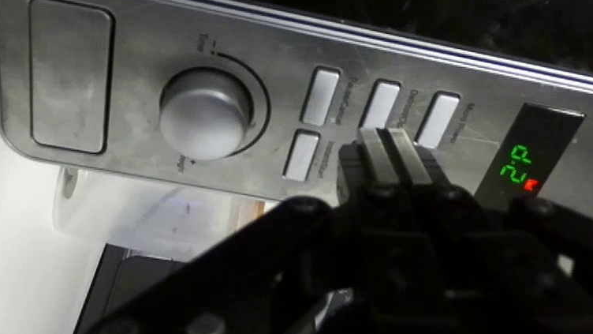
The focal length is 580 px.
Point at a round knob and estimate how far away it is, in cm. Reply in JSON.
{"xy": [204, 114], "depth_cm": 19.5}
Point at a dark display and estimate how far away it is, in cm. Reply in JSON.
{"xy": [526, 153], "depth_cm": 21.7}
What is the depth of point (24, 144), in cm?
21.7
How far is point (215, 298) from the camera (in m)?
0.095
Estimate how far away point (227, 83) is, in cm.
19.6
